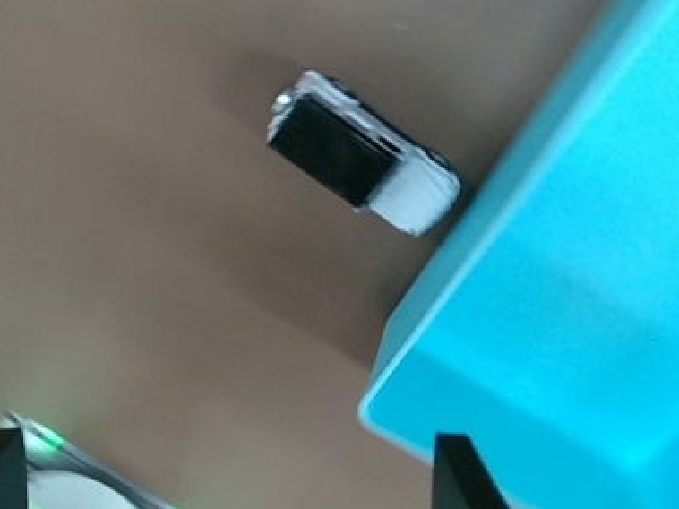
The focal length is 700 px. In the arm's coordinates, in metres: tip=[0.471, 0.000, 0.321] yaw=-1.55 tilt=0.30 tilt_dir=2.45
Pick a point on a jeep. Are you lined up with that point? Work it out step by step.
Jeep: pixel (360, 156)
Where the gripper would land: (347, 150)
Gap right in the image ~ 0.008 m
Gap up in the image ~ -0.004 m
Image right, in the arm's axes = (cos(yaw), sin(yaw)) = (cos(-1.55), sin(-1.55)) = (0.021, -1.000)
Image up, in the arm's axes = (-sin(yaw), cos(yaw)) = (1.000, 0.021)
Move = gap right * image right + gap up * image up = 0.008 * (0.021, -1.000) + (-0.004) * (1.000, 0.021) = (-0.004, -0.008) m
Goal = tip + move = (0.471, 0.000) + (-0.004, -0.008) = (0.467, -0.008) m
Length of the move = sqrt((-0.004)**2 + (-0.008)**2) = 0.009 m
Lined up (within 0.02 m)? 0.009 < 0.02, so yes
